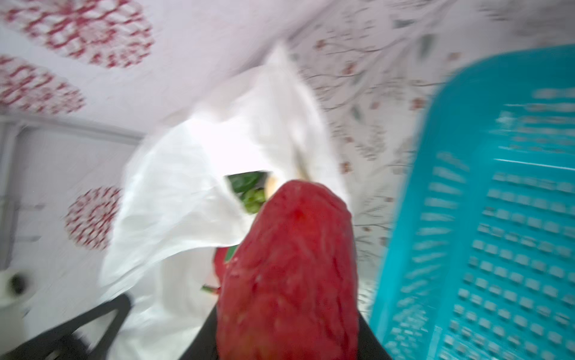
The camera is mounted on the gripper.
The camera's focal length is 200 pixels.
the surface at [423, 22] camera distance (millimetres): 236
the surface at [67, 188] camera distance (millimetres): 559
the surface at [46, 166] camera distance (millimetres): 540
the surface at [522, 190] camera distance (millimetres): 172
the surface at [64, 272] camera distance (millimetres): 540
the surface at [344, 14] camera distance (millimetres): 308
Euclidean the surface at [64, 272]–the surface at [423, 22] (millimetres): 909
